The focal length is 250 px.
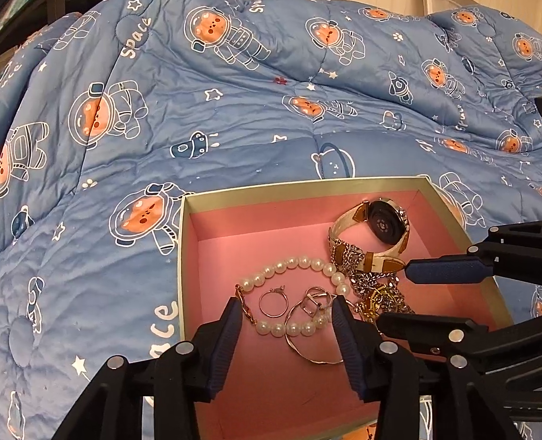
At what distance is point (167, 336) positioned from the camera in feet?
0.44

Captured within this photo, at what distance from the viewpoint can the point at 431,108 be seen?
1.138 feet

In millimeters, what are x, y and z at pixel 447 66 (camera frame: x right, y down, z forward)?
(366, -343, 342)

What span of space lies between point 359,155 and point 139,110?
26.2cm

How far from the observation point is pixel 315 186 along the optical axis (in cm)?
16.7

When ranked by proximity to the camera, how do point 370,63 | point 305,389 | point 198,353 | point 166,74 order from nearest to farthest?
1. point 198,353
2. point 305,389
3. point 166,74
4. point 370,63

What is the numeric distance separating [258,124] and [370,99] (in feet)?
0.70

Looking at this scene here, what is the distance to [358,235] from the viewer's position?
0.19 metres

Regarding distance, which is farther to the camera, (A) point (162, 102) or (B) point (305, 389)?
(A) point (162, 102)

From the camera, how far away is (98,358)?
0.11m

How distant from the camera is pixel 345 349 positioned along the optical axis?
0.280ft

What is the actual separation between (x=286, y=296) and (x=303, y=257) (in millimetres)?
31

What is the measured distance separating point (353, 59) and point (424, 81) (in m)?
0.16

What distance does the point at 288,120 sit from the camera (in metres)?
0.30

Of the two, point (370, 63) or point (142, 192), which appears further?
point (370, 63)

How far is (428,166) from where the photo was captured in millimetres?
233

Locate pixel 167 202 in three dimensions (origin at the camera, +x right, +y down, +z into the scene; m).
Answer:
(-0.094, -0.017, 0.208)

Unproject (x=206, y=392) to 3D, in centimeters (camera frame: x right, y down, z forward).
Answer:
(-2.1, 5.3, 6.0)

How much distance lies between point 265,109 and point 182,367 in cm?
31.2

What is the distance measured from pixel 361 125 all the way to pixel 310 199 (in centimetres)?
22.1

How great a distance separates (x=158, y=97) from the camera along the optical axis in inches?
10.28

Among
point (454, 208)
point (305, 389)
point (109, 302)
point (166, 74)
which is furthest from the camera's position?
point (166, 74)

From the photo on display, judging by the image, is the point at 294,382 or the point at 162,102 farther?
the point at 162,102
